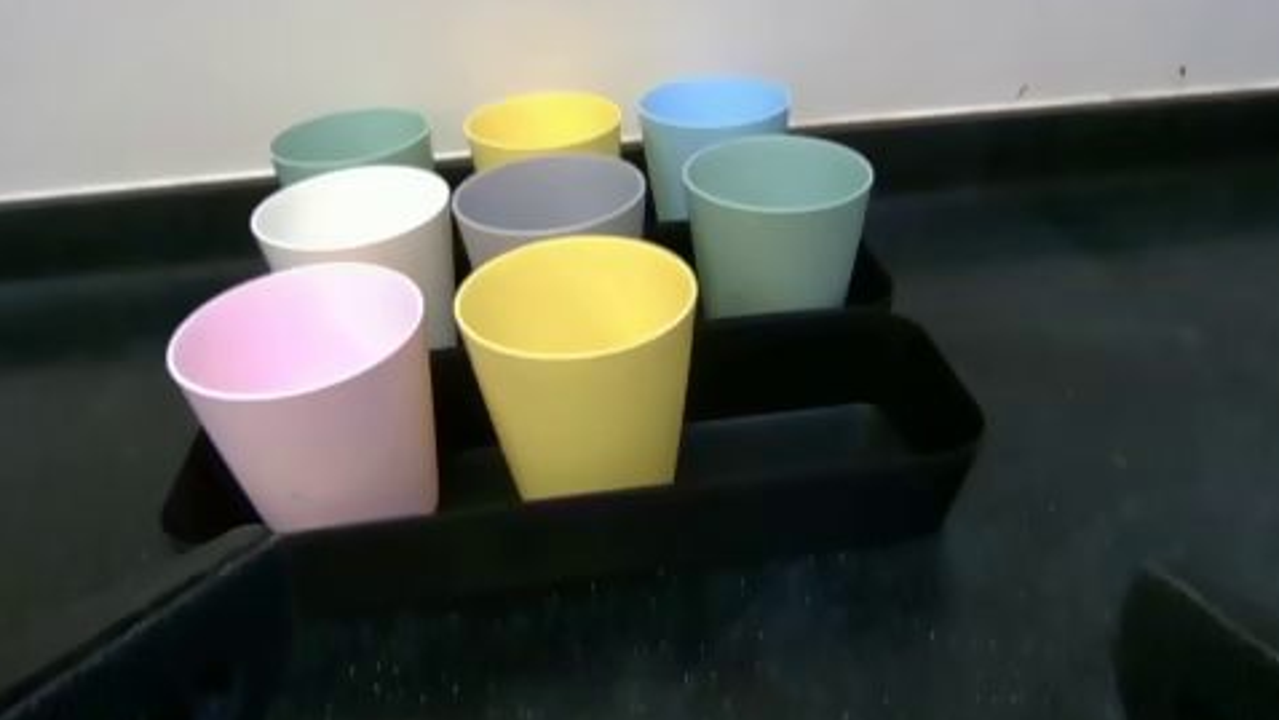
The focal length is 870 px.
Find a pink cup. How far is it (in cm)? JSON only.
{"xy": [298, 351], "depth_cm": 29.5}
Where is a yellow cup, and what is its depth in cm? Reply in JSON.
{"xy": [579, 303], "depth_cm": 30.1}
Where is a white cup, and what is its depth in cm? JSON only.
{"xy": [365, 212], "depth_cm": 35.2}
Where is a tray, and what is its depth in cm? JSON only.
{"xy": [833, 421], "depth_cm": 34.9}
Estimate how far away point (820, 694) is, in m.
0.25
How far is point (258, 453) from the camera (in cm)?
24.8
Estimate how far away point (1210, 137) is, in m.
0.52
